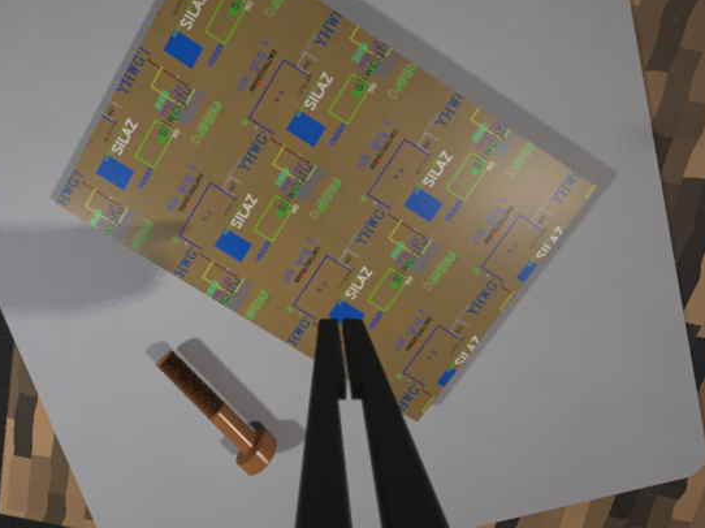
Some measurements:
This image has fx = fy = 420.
How far away along the pointing direction is the book @ (x=316, y=174) from the gripper fingertips? Reply in plain English.
Along the gripper's pointing direction, the book @ (x=316, y=174) lies ahead of the fingertips by 10.5cm.
I need the distance from the fingertips to the bolt @ (x=221, y=416). Reply in plain English.
The Euclidean distance from the gripper fingertips to the bolt @ (x=221, y=416) is 14.7cm.
Left/right offset of the book @ (x=316, y=174) with respect to the end effector? Reply in plain English.
The sideways correction needed to align the end effector with the book @ (x=316, y=174) is 0.3cm to the left.
What does the arm have to do, in the gripper's frame, to bring its fingertips to pixel (x=509, y=519)? Reply in plain English.
The three-part move needed to put the fingertips on pixel (x=509, y=519) is 11.4cm to the right, 19.5cm down and 7.2cm forward.
Quick one: is pixel (x=680, y=189) leftward of the tool tip? (yes/no)
no
